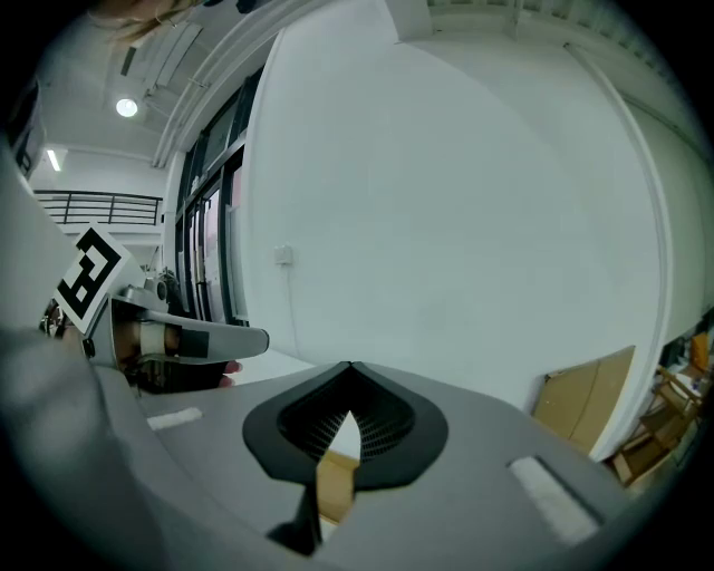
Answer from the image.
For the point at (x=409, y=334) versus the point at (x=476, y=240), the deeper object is the point at (x=409, y=334).
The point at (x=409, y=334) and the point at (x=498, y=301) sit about 12 inches from each other.
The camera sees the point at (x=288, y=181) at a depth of 27 inches.
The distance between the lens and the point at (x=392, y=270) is 22 inches.
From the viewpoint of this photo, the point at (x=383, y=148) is 20 inches away.
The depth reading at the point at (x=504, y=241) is 16 inches.
